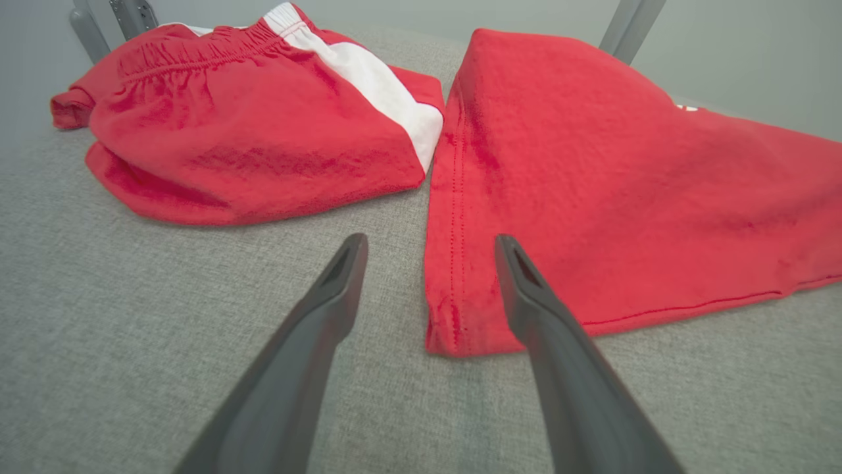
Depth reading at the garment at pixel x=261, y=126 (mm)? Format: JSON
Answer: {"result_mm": 142}
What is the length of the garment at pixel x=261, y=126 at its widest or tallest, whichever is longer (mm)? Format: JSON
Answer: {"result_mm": 181}
